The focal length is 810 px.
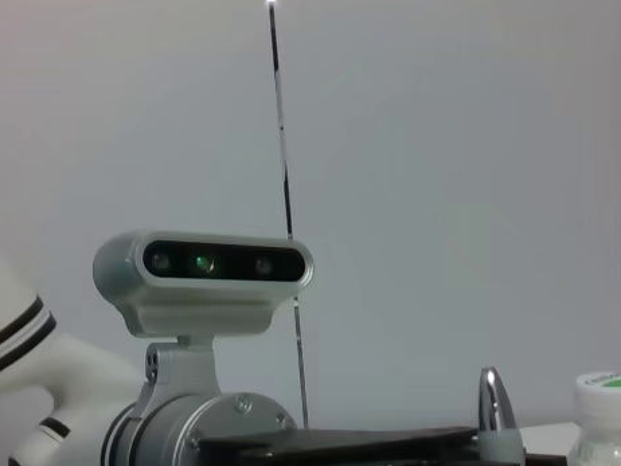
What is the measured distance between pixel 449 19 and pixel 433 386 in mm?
364

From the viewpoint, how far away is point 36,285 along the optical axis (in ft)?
2.537

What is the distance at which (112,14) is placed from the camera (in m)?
0.770

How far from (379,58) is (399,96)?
4.1 centimetres

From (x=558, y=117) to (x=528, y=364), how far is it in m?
0.250

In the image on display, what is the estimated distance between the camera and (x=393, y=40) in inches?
31.30

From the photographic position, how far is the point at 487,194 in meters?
0.808

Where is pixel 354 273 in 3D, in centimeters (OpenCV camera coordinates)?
(4.3, 4.0, 80.6)

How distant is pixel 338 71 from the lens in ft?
2.605

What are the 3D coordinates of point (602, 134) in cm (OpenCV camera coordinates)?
(28.9, -9.7, 81.0)

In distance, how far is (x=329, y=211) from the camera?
31.49 inches

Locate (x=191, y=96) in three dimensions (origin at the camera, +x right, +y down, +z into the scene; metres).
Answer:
(-0.112, -0.129, 0.781)

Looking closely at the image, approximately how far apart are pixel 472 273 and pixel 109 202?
361 mm

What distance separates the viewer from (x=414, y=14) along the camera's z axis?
0.795 meters

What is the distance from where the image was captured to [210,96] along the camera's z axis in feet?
2.568

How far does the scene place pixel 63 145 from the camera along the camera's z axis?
771 mm

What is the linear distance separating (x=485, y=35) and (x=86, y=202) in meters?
0.414

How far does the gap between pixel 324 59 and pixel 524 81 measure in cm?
19.7
